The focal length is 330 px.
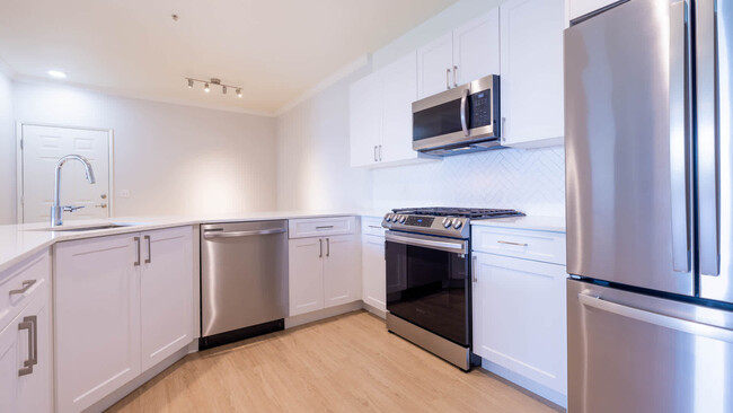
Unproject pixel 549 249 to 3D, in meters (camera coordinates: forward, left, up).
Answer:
(1.61, -0.90, -0.21)

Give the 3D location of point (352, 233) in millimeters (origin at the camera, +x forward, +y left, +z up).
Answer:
(3016, 130, -244)

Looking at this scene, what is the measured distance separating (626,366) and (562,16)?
1.71 m

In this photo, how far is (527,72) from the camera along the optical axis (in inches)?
75.8

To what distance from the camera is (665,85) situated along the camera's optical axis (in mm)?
1028

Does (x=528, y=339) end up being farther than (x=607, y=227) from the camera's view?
Yes

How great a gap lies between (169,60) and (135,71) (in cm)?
66

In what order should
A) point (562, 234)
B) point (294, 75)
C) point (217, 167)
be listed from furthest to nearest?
point (217, 167) > point (294, 75) > point (562, 234)

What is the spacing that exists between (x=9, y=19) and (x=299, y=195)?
3372 millimetres

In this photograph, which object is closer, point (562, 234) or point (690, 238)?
point (690, 238)

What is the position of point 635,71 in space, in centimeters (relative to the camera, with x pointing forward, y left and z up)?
(111, -91, 46)

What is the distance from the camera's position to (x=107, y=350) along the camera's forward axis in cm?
164

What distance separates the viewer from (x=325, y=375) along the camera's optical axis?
2020 millimetres

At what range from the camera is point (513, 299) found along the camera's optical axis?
5.83 feet

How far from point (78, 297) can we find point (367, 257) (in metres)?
1.98

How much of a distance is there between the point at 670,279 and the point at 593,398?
557 millimetres

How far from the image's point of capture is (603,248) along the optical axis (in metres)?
1.19

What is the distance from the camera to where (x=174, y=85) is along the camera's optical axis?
4359 mm

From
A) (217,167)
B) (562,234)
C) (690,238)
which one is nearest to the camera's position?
(690,238)

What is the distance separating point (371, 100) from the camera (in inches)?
123

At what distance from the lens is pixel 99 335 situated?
1597 mm

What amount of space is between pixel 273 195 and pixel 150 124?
210cm

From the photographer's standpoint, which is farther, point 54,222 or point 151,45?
point 151,45
